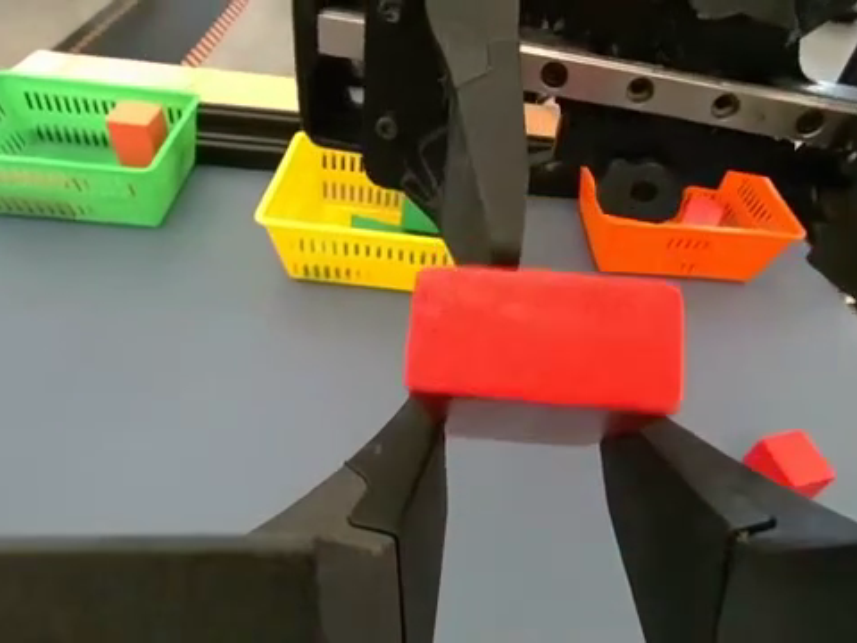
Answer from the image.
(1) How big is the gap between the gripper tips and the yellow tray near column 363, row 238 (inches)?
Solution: 10.5
